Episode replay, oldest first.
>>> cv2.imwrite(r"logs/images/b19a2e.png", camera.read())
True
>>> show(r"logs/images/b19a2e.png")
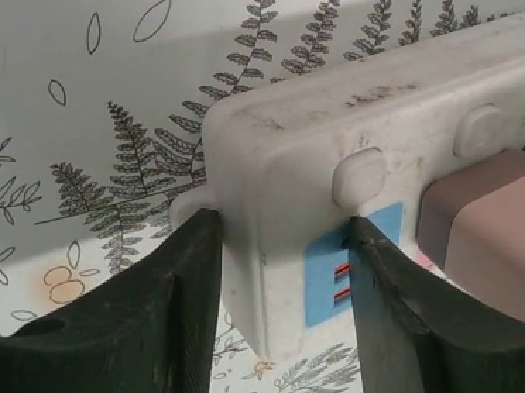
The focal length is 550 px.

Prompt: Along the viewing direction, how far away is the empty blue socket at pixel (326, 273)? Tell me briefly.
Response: Looks like 15.3 centimeters.

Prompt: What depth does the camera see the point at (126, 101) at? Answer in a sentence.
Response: The camera is 13.1 centimeters from the point at (126, 101).

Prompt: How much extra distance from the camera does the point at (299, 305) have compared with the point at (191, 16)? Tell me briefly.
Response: by 2.7 centimeters

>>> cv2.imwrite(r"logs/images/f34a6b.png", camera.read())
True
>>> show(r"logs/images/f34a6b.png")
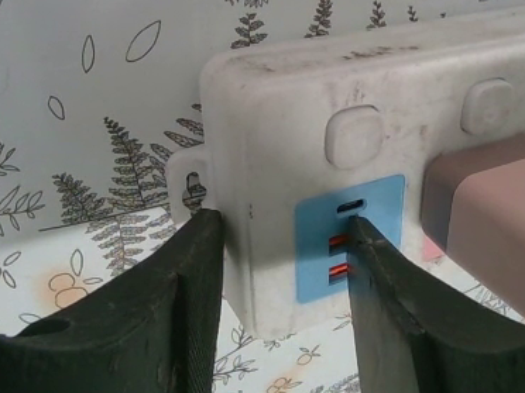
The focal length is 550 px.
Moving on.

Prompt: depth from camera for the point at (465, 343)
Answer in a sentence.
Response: It's 6.5 centimeters away.

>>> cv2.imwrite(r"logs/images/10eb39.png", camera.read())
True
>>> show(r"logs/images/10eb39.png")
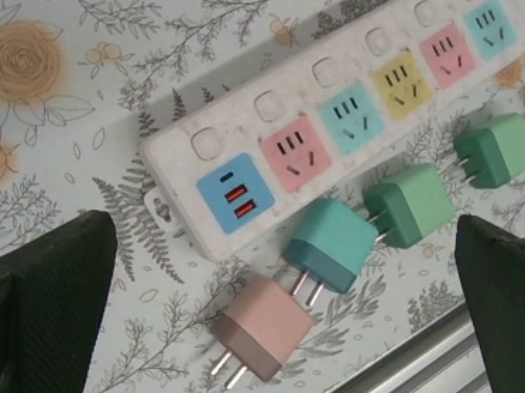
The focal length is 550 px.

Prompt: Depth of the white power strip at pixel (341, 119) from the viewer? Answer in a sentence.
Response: I'd say 32.4 centimeters.

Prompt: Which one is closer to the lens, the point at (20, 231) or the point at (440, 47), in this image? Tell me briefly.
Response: The point at (20, 231), I think.

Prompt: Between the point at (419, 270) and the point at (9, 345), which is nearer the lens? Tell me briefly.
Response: The point at (9, 345), it seems.

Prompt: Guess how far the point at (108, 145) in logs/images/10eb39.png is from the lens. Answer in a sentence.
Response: It's about 31.0 centimeters away.

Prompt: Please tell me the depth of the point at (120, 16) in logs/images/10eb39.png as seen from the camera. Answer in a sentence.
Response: It's 31.0 centimeters away.

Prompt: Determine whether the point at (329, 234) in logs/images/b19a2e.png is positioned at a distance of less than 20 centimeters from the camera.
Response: yes

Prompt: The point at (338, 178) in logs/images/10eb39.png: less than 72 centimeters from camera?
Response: yes

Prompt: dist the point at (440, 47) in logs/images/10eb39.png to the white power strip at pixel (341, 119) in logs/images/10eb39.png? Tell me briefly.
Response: ~8.9 centimeters

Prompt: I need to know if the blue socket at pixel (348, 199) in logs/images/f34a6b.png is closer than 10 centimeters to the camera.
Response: no

